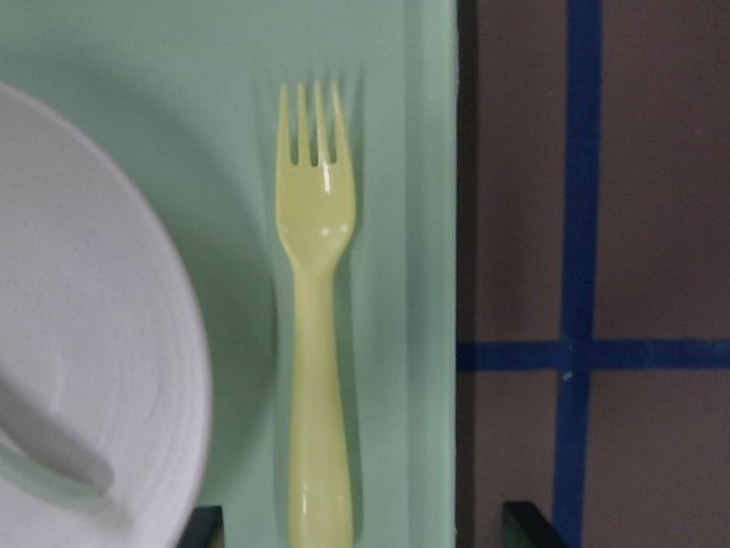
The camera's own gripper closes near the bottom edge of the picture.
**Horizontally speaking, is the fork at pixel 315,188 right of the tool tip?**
No.

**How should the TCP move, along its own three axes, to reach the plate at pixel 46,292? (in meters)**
Left by 0.109 meters; up by 0.059 meters; forward by 0.061 meters.

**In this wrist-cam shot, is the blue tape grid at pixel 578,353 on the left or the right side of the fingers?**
Right.

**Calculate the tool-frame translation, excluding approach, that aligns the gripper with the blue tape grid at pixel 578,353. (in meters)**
Right by 0.075 meters; up by 0.040 meters.

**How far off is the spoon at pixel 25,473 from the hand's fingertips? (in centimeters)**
About 13.5 centimeters.

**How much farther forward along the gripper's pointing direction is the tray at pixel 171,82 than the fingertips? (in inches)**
About 2.3 inches.

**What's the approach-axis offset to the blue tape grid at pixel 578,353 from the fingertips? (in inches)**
About 1.8 inches.

